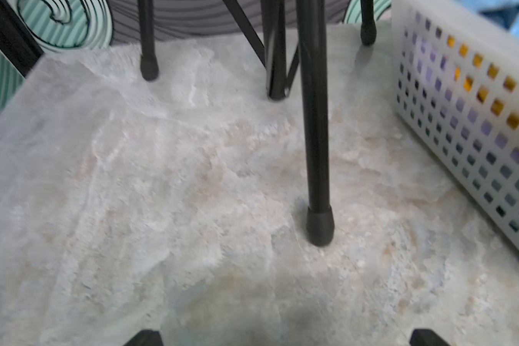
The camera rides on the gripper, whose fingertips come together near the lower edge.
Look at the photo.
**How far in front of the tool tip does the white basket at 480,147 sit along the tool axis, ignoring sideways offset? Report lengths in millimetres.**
Roughly 88 millimetres ahead of the tips.

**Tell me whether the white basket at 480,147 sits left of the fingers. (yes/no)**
No

